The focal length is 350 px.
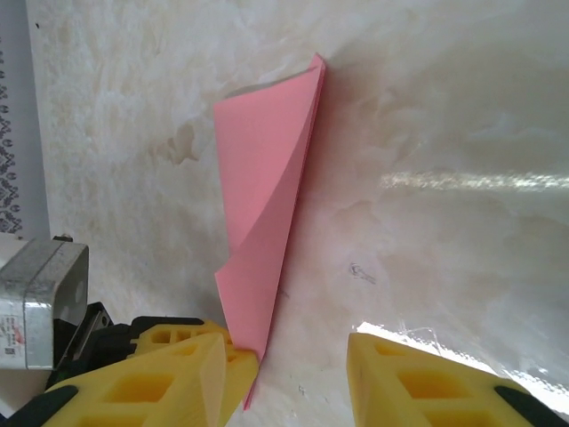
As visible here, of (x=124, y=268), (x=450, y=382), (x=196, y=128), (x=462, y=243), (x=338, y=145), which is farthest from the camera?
(x=124, y=268)

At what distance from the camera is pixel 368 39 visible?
0.436ft

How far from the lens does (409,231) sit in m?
0.129

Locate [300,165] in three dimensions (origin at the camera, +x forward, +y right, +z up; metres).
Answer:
(0.158, 0.007, 0.023)

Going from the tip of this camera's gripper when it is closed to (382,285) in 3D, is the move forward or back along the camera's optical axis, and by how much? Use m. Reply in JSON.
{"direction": "forward", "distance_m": 0.046}

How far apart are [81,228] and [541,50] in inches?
19.70

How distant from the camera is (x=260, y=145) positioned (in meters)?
0.183

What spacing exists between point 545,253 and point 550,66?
0.052 m

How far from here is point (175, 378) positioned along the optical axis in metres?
0.067

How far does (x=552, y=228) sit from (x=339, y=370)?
105mm

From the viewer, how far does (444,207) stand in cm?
11.8

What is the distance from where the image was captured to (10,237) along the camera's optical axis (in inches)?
5.89

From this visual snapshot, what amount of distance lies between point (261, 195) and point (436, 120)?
96mm

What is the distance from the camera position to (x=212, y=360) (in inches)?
3.14

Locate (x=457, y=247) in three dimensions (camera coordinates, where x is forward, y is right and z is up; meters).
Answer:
(0.117, 0.058, -0.010)

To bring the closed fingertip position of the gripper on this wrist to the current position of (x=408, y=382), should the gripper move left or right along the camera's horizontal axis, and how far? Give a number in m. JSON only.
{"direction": "right", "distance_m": 0.024}

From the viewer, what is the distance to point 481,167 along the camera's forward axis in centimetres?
10.9

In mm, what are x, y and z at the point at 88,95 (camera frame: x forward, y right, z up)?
(384, -218, 135)

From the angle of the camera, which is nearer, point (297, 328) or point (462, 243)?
point (462, 243)

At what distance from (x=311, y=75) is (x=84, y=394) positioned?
0.455ft

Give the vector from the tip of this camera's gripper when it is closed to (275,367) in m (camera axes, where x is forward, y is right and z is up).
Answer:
(0.100, -0.006, -0.048)

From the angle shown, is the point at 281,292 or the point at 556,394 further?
the point at 281,292

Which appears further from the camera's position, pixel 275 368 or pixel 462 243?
pixel 275 368

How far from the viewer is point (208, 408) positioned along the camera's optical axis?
0.251 feet

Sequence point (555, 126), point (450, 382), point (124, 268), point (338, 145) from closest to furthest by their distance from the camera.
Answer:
1. point (450, 382)
2. point (555, 126)
3. point (338, 145)
4. point (124, 268)

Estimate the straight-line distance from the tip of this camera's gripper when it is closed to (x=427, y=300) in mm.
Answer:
61
